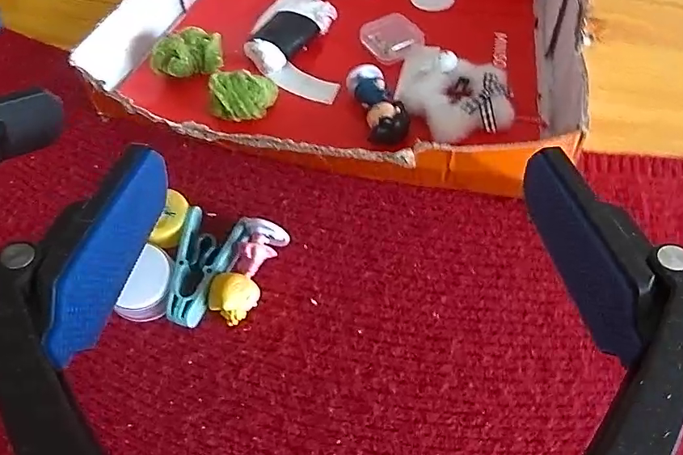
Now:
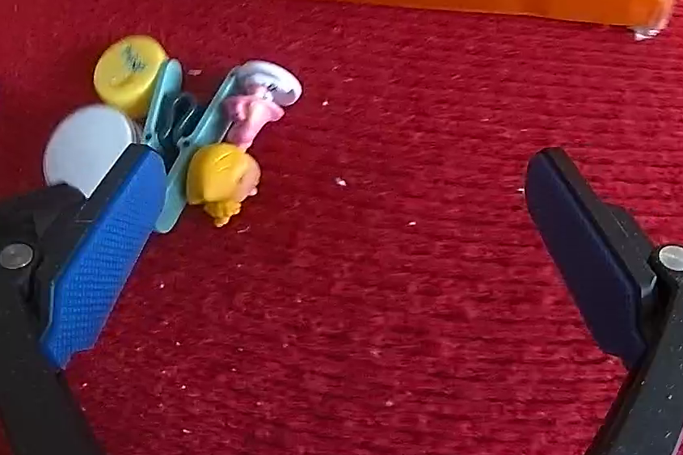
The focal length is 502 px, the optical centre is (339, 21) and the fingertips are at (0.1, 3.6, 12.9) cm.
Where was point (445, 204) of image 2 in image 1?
[382, 320]
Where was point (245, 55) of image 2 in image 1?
[248, 205]
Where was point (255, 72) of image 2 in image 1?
[258, 225]
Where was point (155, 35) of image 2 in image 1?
[180, 182]
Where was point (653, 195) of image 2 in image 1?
[530, 322]
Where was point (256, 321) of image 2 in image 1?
[253, 387]
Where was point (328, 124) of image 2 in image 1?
[307, 262]
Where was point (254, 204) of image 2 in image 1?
[255, 312]
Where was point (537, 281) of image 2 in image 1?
[439, 373]
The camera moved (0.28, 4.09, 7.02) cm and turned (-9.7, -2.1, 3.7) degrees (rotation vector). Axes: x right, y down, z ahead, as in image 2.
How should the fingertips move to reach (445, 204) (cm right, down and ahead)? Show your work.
Same point in image 1: (382, 320)
Lens distortion: too large to triangulate
Depth by eye ~ 13.1 cm
Right of the camera ~ 3.0 cm
Down from the camera ~ 5.1 cm
Offset = (right, down, depth) - fingertips = (3.0, 5.1, 13.1) - (0.1, 3.6, 12.9) = (2.9, 1.5, 0.2) cm
Between the fingers? maybe
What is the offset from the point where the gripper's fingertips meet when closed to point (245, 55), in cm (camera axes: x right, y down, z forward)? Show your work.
Same point in image 1: (248, 205)
Lens distortion: too large to triangulate
Depth by eye ~ 17.9 cm
Right of the camera = (x - centre x) * depth / focal length = (245 - 339) * 17.9 / 502 = -3.4 cm
Down from the camera = (y - centre y) * depth / focal length = (55 - 21) * 17.9 / 502 = 1.2 cm
Offset = (right, down, depth) - fingertips = (-3.4, 1.2, 17.9) - (0.1, 3.6, 12.9) = (-3.5, -2.4, 5.0) cm
Between the fingers? no
